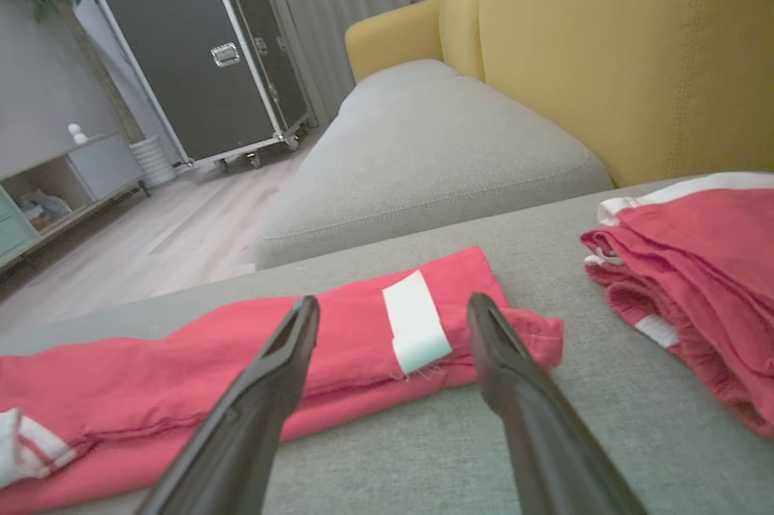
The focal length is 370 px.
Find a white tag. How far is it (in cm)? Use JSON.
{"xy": [419, 343], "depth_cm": 17.4}
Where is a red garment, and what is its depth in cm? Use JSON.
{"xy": [732, 260], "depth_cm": 14.7}
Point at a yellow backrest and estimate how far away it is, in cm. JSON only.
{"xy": [696, 74], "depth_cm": 38.6}
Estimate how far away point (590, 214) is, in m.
0.316
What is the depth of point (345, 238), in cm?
53.5
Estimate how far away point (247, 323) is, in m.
0.238
